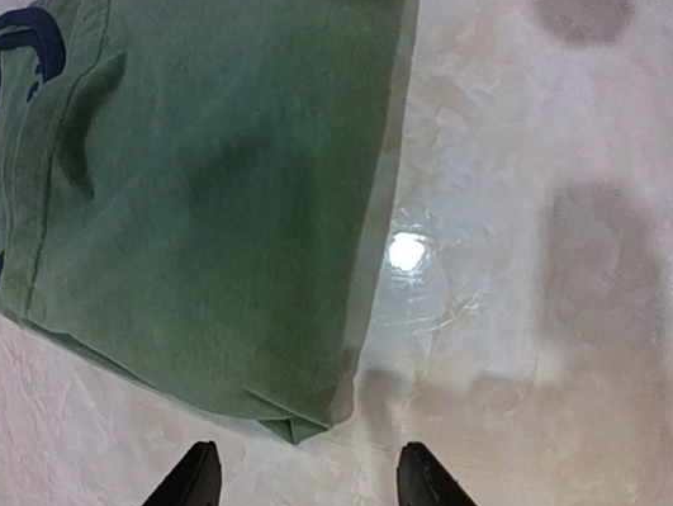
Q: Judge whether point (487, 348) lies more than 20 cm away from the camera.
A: No.
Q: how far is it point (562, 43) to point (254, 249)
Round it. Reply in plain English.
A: A straight line from point (562, 43) to point (254, 249) would be 14 cm long.
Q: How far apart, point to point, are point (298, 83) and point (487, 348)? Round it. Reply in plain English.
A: Taking depth into account, point (298, 83) and point (487, 348) are 12 cm apart.
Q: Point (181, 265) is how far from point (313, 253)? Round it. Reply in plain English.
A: distance from point (313, 253) to point (181, 265) is roughly 5 cm
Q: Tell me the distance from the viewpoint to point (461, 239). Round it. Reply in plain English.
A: The range from the camera to point (461, 239) is 15 cm.
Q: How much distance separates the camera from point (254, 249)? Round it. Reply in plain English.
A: Point (254, 249) is at a depth of 15 cm.
